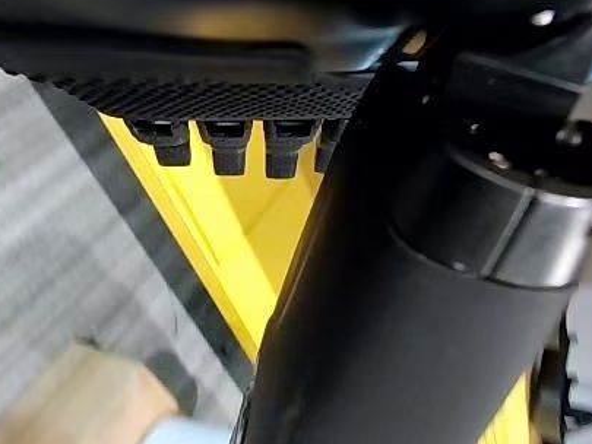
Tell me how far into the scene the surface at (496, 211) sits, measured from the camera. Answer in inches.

2.3

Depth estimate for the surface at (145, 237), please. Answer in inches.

33.1

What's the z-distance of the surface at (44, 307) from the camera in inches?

26.9

